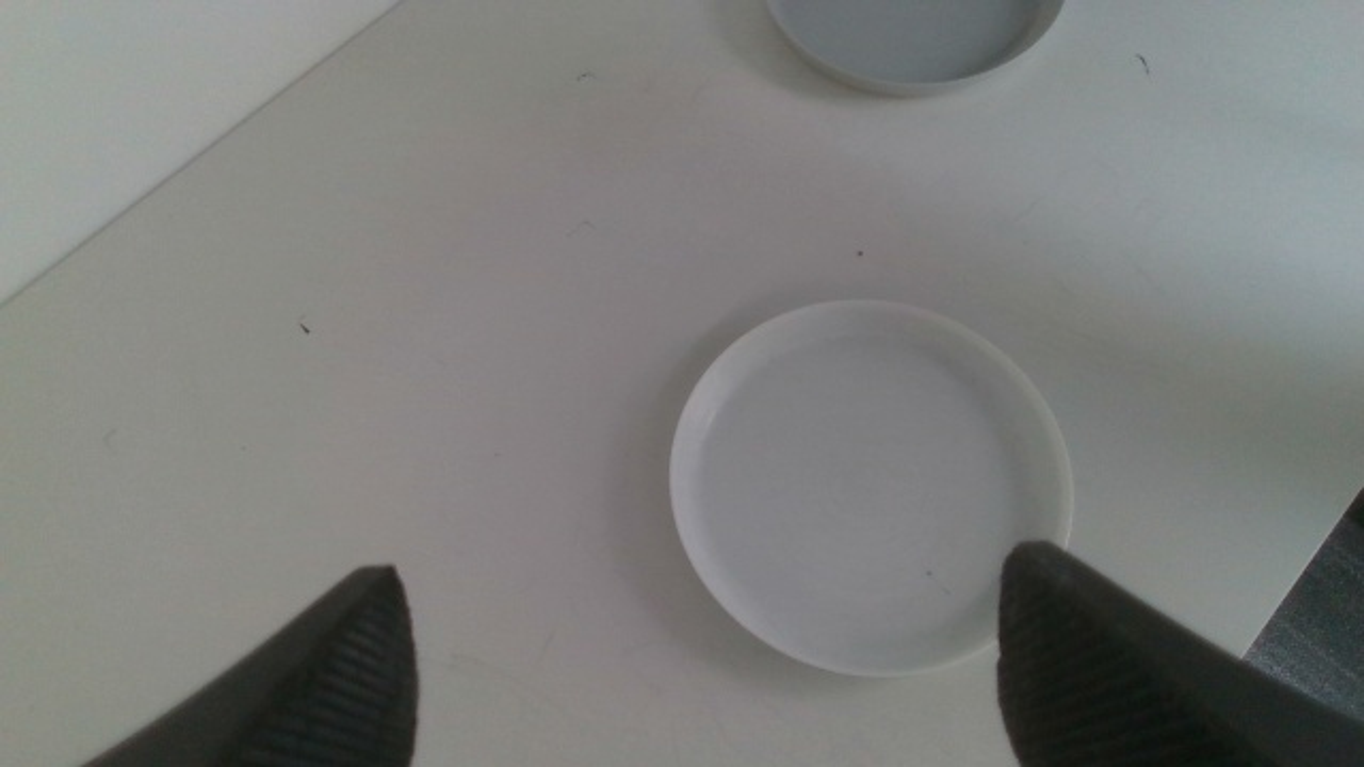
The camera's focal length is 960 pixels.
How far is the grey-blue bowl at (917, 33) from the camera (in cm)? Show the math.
Actual size ≈ 14.2 cm
Opposite edges: (793, 47), (1030, 47)
Size in pixels = 1030 − 793 = 237 px
Distance = focal length × actual size ÷ size in pixels = 960 × 14.2 ÷ 237 = 57.5 cm
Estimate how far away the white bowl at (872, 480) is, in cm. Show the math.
Actual size ≈ 18.5 cm
Opposite edges: (753, 636), (976, 334)
Size in pixels = √((976 − 753)² + (636 − 334)²) = 375 px
Distance = focal length × actual size ÷ size in pixels = 960 × 18.5 ÷ 375 = 47.4 cm
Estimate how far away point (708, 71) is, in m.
0.604
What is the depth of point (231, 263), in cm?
56.5
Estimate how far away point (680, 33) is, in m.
0.620
